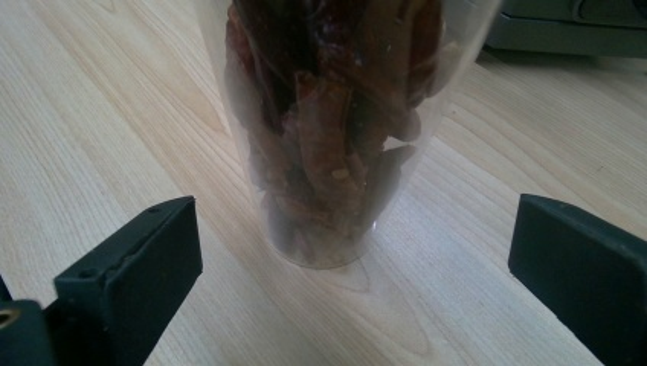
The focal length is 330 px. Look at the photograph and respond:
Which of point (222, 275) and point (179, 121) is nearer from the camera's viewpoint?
point (222, 275)

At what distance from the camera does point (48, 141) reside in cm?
18.4

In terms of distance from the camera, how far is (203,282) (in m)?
0.151

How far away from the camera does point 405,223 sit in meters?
0.170

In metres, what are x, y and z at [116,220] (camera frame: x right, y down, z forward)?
(-0.102, 0.019, 0.163)

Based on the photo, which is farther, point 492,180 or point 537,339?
point 492,180

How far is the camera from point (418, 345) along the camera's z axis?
0.143 meters

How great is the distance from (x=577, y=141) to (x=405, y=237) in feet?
0.434

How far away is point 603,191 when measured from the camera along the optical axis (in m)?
0.186

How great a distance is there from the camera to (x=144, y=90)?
0.671ft

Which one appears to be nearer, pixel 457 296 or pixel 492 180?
pixel 457 296

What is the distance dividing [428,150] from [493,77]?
3.31 inches

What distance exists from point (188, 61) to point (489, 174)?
0.658 feet

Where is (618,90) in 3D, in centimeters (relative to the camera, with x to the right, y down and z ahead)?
(20.3, -6.3, 22.6)

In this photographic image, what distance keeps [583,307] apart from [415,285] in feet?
0.295

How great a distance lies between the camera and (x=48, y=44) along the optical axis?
0.721 ft

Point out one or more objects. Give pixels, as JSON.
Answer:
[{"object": "jar", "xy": [336, 128]}]

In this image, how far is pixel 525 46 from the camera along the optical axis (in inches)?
8.20
